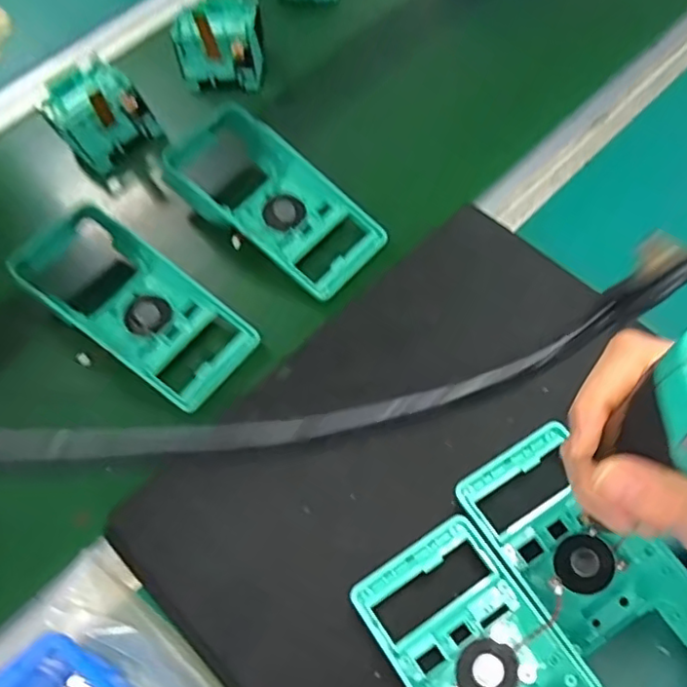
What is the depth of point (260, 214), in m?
0.476
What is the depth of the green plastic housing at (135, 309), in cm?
46.5
